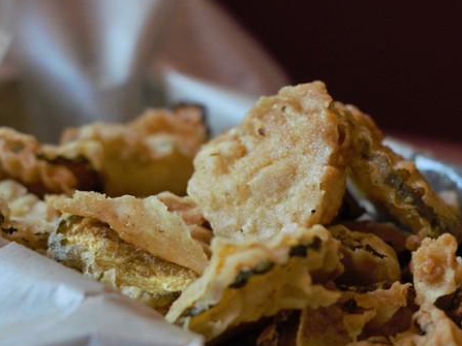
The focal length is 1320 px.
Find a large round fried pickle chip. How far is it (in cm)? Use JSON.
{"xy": [275, 166], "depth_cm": 37.5}
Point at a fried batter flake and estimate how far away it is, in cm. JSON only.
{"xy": [259, 281], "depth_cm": 32.3}
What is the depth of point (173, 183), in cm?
45.7
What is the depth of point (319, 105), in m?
0.375
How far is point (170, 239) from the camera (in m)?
0.362
